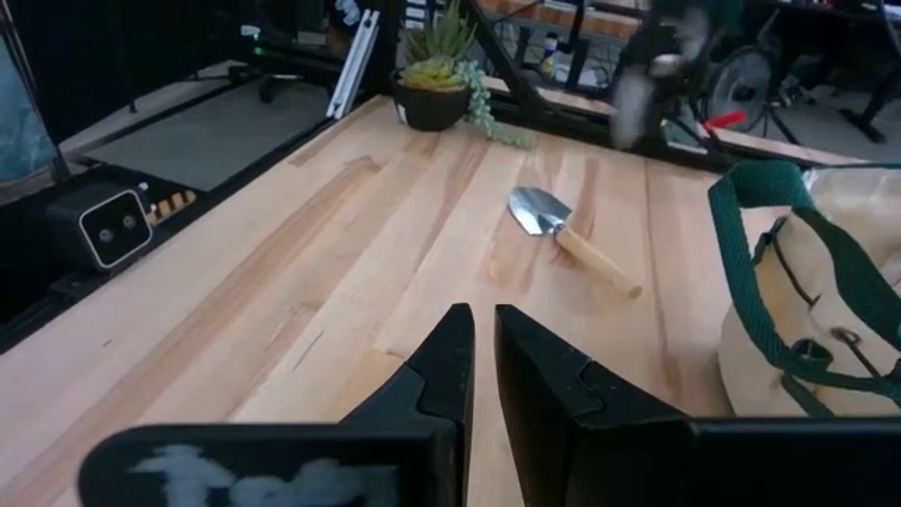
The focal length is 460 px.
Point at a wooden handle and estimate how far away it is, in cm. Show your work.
Location: (573, 244)
Edge pixels: (559, 232), (639, 292)
Apparent size = sqrt((639 - 559)^2 + (292 - 232)^2) = 100 px
True size: about 8.5 cm
Depth = focal length * true size / apparent size = 460 * 8.5 / 100 = 39.1 cm
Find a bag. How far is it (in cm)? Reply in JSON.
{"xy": [811, 337], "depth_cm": 18.4}
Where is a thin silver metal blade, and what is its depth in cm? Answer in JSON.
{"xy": [539, 211], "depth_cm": 44.3}
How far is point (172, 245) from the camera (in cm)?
34.4
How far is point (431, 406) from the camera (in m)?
0.061
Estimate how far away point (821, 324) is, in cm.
18.3
